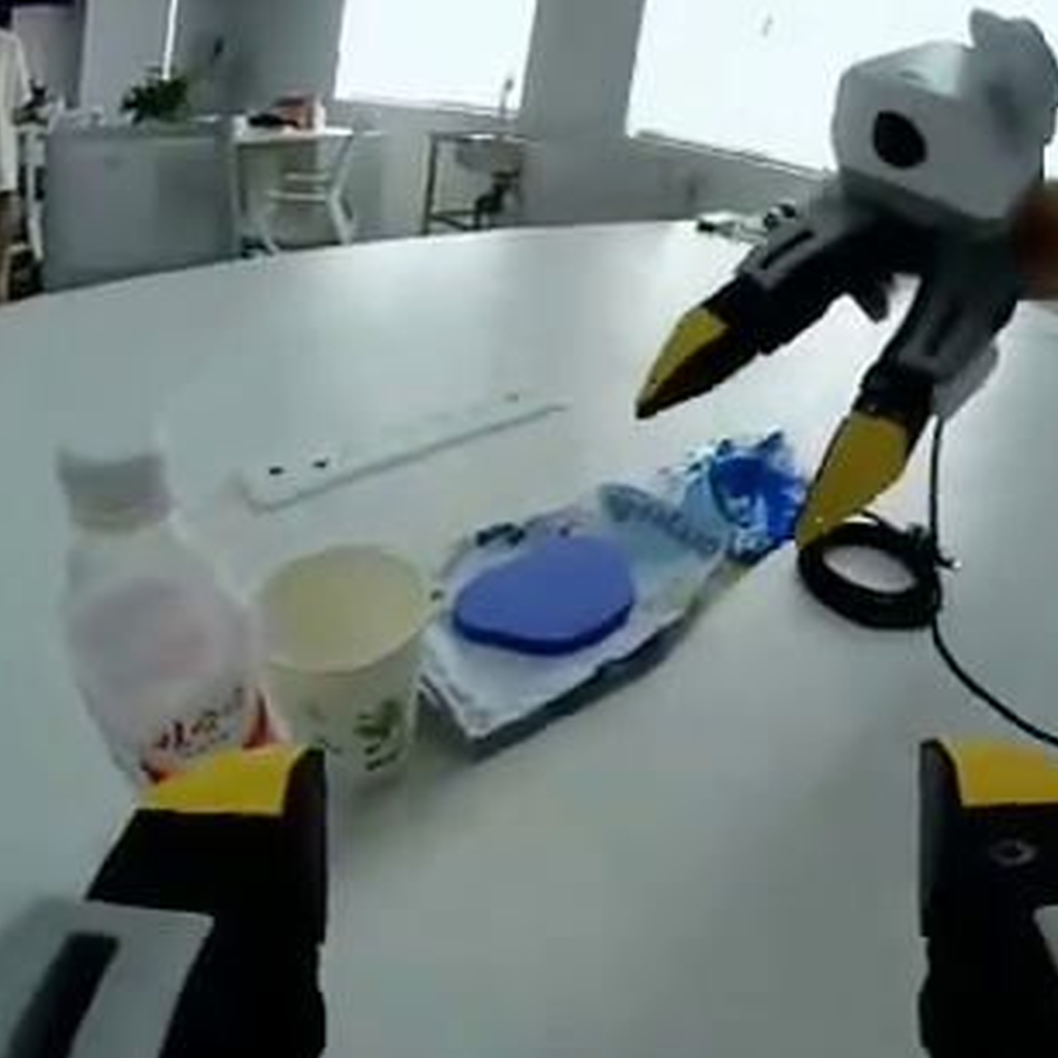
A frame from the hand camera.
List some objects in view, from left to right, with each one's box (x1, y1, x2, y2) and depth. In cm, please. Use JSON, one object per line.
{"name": "office chair", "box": [14, 124, 48, 290], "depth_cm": 200.5}
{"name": "office chair", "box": [41, 118, 239, 290], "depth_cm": 120.5}
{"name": "clear plastic bottle", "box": [55, 443, 273, 781], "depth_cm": 15.2}
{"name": "green potted plant", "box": [121, 69, 194, 124], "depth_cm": 270.8}
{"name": "white power strip", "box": [235, 391, 564, 508], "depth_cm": 44.6}
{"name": "paper cup", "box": [256, 546, 432, 781], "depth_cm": 24.4}
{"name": "office chair", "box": [256, 128, 370, 256], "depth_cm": 295.2}
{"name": "blue oval object", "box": [449, 532, 636, 657], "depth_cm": 38.6}
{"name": "blue plastic wrapper", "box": [653, 432, 809, 564], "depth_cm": 52.2}

